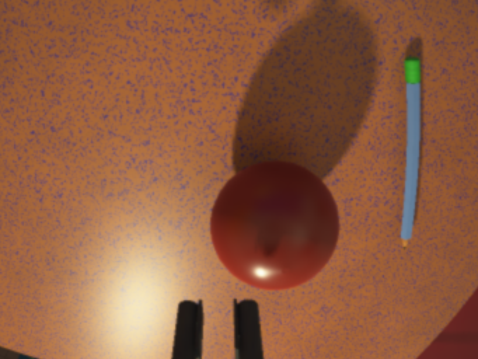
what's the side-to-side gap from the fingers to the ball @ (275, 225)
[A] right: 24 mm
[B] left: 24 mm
A
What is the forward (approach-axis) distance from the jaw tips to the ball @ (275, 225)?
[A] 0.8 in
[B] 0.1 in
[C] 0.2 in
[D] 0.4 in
A
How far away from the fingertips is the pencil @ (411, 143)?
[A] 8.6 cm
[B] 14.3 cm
B
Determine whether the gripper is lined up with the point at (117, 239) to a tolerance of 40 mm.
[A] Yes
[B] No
B
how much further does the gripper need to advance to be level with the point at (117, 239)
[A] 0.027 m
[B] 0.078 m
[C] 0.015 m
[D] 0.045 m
B
